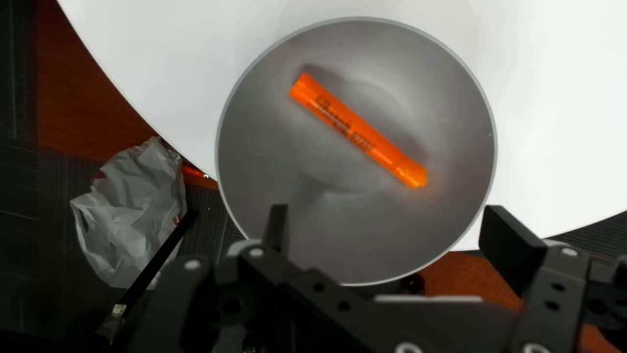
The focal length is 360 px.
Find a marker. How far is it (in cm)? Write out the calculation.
Position in the image: (359, 131)
Edge pixels: (295, 82), (424, 186)
Span in the image = √((424 − 295)² + (186 − 82)²) = 166 px
Physical span ≈ 12.4 cm
Distance from the camera = focal length × physical span / span in the image = 360 × 12.4 / 166 = 26.9 cm
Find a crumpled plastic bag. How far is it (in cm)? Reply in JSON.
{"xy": [134, 211], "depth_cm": 87.3}
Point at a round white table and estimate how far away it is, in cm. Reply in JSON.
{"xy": [549, 108], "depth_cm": 27.4}
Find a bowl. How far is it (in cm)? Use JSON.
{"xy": [260, 162], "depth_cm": 25.1}
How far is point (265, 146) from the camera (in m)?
0.257
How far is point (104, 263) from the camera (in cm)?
90.8
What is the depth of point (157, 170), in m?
0.979
